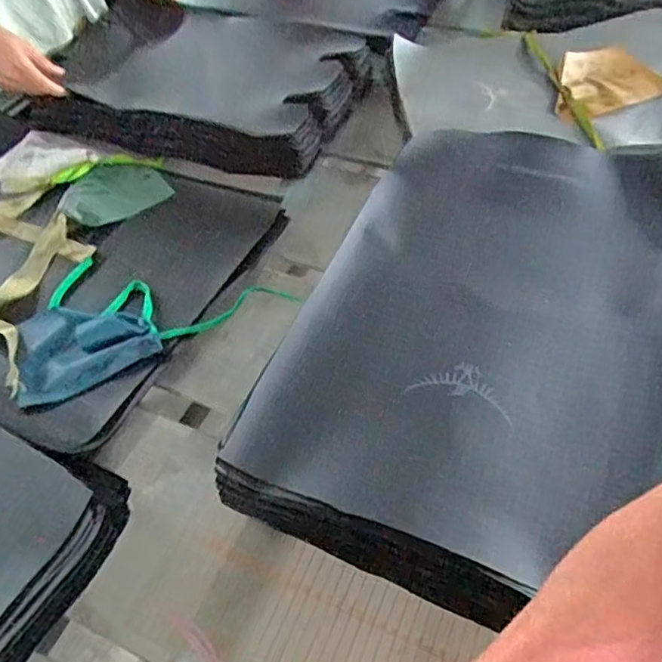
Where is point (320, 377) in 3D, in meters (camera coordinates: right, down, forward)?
(-0.009, 0.040, 0.507)

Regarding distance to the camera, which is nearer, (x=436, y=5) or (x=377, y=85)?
(x=377, y=85)

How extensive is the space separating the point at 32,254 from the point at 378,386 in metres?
0.52

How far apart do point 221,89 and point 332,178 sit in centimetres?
24.6

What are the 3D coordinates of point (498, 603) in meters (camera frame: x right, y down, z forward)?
(0.115, 0.187, 0.406)

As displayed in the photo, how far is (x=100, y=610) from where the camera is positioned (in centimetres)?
49.4

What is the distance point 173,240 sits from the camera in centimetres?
76.5

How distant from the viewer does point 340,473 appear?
0.45 meters

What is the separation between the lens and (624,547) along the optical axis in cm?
31.6

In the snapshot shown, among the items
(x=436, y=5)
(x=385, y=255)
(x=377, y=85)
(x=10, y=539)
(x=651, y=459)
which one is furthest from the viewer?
(x=436, y=5)

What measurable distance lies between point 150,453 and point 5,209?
482mm

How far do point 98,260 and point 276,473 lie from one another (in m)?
0.45

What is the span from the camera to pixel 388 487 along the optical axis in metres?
0.44

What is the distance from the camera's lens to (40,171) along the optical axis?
855 millimetres

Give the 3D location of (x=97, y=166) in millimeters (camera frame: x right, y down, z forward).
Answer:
(-335, -235, 844)

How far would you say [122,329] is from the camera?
65.6 centimetres

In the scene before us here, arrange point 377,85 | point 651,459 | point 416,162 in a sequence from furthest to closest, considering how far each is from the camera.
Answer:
point 377,85, point 416,162, point 651,459

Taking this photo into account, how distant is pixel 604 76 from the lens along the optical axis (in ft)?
2.81

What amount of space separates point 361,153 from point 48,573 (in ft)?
2.17

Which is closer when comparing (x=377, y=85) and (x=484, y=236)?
(x=484, y=236)

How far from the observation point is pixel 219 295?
728 millimetres

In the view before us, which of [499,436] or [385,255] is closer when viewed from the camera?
[499,436]

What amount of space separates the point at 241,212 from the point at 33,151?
35.1cm
